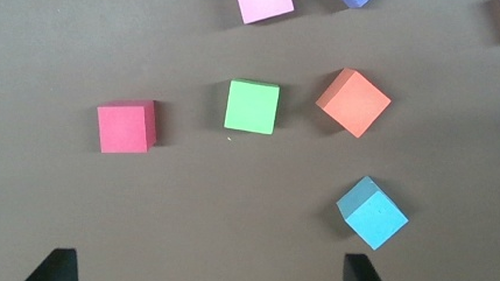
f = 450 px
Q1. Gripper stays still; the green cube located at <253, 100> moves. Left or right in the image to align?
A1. left

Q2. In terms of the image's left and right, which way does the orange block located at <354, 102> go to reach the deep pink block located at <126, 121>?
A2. left

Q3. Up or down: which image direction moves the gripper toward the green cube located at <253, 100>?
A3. up

